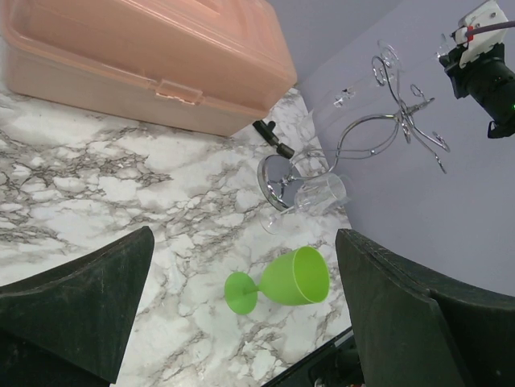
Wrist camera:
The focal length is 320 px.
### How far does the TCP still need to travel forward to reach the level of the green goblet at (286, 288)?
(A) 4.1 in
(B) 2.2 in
A

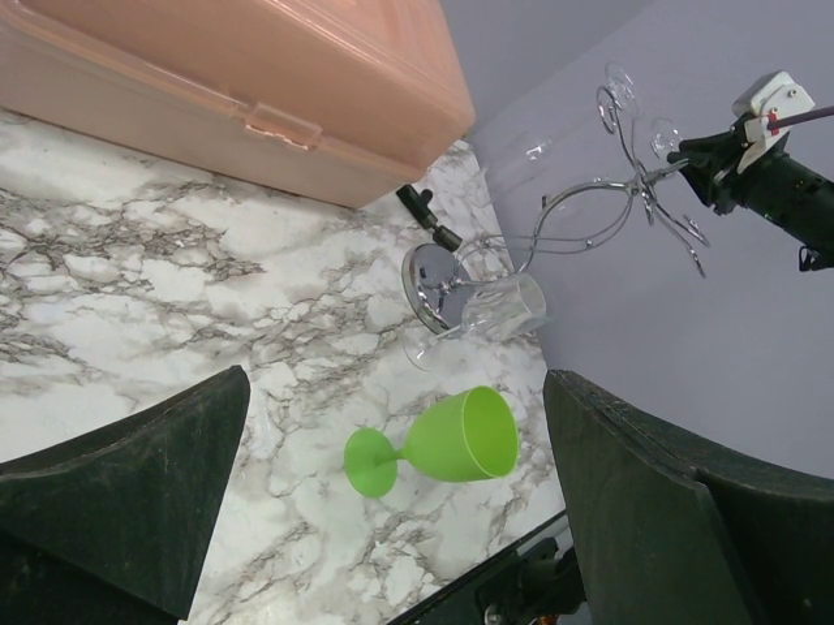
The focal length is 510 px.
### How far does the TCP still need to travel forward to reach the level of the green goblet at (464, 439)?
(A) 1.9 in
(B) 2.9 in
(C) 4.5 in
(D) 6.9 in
C

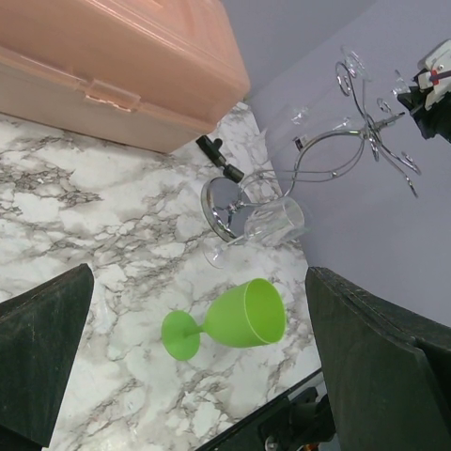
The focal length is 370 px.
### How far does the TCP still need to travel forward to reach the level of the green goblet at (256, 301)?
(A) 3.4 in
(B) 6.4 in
B

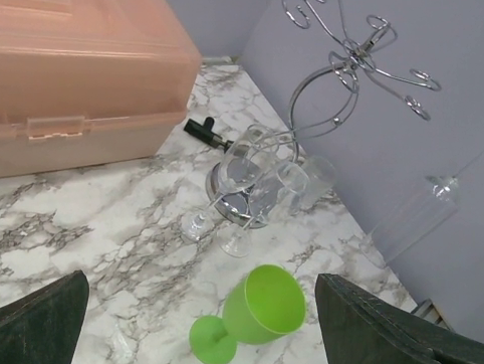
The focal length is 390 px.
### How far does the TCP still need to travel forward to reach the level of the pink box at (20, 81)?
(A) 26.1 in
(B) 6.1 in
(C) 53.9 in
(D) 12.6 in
D

